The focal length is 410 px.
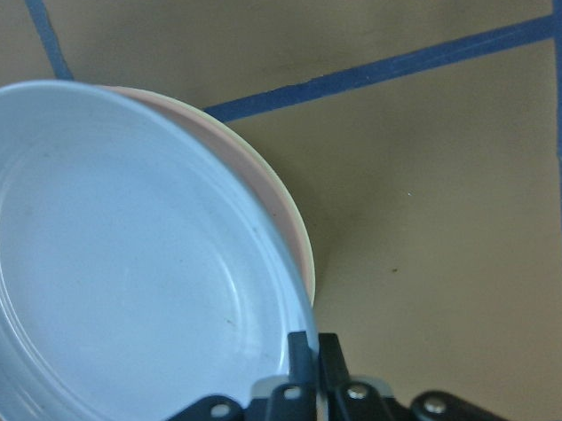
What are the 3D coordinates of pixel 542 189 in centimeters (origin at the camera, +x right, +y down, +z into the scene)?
(13.3, -1.1, 20.9)

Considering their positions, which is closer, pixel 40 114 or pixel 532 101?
pixel 40 114

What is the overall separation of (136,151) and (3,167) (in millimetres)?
65

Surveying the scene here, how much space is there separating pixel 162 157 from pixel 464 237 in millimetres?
163

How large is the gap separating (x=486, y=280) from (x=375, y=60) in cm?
13.6

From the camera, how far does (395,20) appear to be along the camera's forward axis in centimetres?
19.2

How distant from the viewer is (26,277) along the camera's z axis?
8.46 inches

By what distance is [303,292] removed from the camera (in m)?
0.162

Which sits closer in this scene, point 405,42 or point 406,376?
point 405,42

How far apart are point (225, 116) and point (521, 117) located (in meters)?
0.148

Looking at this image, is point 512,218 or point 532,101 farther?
point 512,218

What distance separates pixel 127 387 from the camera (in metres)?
0.218

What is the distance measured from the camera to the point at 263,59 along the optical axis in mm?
207

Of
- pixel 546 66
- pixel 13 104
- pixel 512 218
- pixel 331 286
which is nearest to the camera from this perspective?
pixel 13 104

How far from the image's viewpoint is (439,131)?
206mm

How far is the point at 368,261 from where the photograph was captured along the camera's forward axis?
23.8 centimetres

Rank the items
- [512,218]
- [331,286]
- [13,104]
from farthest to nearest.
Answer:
1. [331,286]
2. [512,218]
3. [13,104]

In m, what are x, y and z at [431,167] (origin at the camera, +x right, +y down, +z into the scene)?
(0.078, -0.022, 0.213)

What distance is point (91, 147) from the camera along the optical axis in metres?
0.195

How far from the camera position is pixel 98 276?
0.705 ft

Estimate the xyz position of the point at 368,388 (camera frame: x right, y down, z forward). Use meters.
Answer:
(0.024, 0.049, 0.114)

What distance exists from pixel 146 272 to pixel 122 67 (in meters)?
0.109
